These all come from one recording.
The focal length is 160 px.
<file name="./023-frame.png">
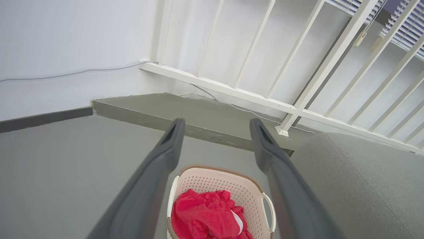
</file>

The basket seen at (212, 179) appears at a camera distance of 51.9cm.
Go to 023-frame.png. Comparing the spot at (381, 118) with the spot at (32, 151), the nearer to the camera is the spot at (32, 151).
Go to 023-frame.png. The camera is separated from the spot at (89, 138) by 61.4cm.
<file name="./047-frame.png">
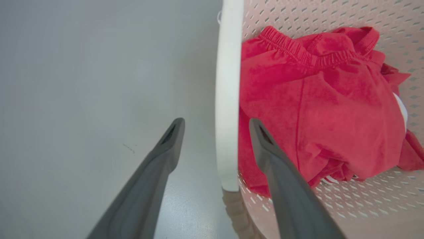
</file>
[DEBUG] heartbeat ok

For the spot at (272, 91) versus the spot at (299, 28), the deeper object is the spot at (299, 28).
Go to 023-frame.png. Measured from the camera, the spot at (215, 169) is 51.2cm away.
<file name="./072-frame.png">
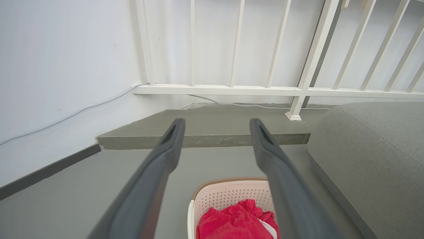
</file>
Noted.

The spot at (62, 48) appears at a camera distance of 48.3cm.
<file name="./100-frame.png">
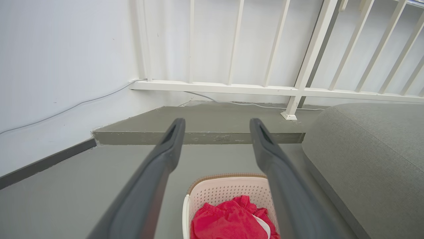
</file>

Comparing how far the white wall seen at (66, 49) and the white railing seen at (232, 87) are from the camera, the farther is the white railing.
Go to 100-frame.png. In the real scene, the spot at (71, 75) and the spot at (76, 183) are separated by 37.8cm, point to point.
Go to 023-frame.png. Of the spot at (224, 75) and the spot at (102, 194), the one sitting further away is the spot at (224, 75).
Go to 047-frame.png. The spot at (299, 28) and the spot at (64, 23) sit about 29.1cm from each other.
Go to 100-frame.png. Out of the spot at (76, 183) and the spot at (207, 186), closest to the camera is the spot at (207, 186).
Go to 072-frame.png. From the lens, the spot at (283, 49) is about 92.7cm away.
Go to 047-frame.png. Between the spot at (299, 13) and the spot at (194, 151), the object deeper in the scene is the spot at (194, 151).
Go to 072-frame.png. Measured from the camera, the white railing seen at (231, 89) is 77.6cm away.
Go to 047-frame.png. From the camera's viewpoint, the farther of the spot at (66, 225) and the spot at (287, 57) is the spot at (66, 225).
